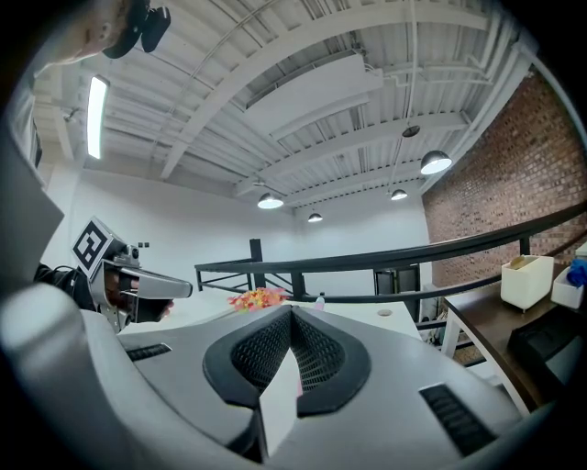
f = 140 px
> does pixel (337, 220) sit further than 10 feet away from the lens
Return JSON.
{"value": true}
> What's the distance from my viewpoint to pixel (394, 128)? Answer in feet. Round it. Return JSON.
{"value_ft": 6}
> Can you tell me whether pixel (245, 181) or pixel (265, 202) is closer to the camera? Return JSON.
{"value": "pixel (265, 202)"}
> Along the viewing direction, how far away is pixel (415, 169)? Answer in feet. Round it. Return JSON.
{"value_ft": 10}
> Could you estimate how far pixel (204, 207) is from the camera? Answer in feet. Round it. Return JSON.
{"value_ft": 9}
> Tell me the distance from the viewpoint to pixel (205, 182). Answer in feet. Round it. Return JSON.
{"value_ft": 10}
